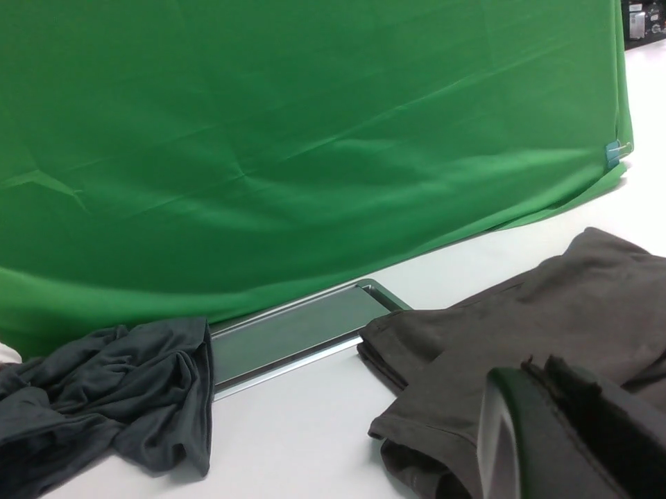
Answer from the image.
the point at x=260, y=273 distance from viewpoint:
70.1 cm.
estimated 3D distance, the point at x=282, y=128 to the point at x=260, y=273:
16.3 cm.
farther from viewpoint the point at x=624, y=228 vs the point at x=252, y=356:
The point at x=624, y=228.
